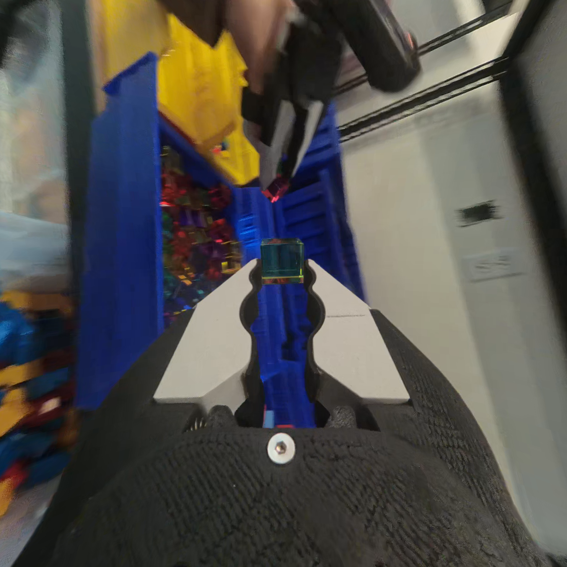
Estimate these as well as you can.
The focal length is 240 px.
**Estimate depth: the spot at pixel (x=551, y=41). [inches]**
19.3 in

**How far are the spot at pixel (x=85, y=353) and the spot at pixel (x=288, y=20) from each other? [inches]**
12.0 in

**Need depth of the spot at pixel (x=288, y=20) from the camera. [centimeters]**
18.0 cm

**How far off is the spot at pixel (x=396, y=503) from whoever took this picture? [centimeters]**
4.3 cm

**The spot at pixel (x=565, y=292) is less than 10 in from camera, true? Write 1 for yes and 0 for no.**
0

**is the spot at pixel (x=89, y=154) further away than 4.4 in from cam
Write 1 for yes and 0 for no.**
1

